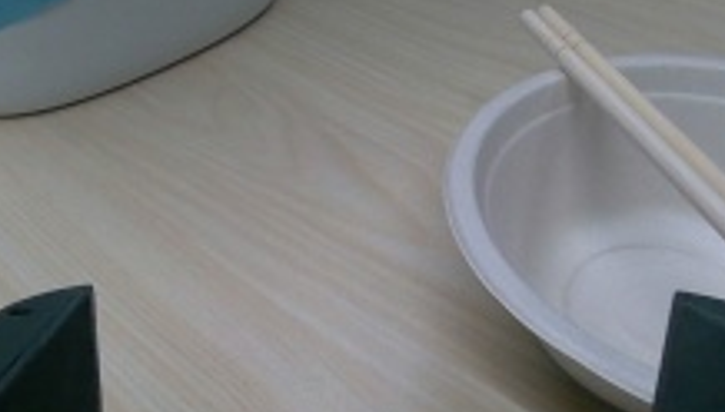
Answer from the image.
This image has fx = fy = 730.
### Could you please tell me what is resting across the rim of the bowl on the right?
A pair of light wooden chopsticks is resting across the rim of the bowl.

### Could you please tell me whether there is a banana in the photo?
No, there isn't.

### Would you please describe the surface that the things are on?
They are on a light-coloured surface with a wood-grain pattern.

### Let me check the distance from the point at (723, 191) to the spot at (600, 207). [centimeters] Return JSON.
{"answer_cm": 5.9}

